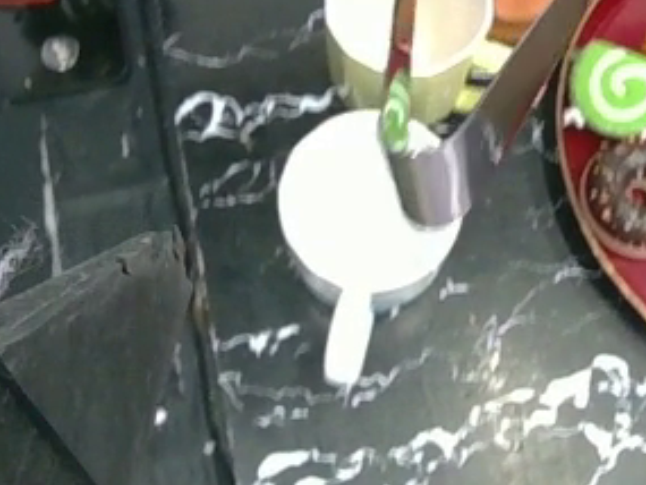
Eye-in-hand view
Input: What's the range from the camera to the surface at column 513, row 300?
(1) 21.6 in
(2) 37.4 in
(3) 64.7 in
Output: (1)
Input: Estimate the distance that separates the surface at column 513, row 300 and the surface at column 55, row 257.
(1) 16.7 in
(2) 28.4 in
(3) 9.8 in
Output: (3)
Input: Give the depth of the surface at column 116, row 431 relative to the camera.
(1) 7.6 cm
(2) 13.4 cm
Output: (2)
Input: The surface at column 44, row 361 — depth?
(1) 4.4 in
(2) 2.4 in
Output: (1)
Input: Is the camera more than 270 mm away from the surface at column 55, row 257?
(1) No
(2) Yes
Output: (2)
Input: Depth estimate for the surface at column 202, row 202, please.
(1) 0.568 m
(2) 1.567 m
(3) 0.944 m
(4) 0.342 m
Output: (1)
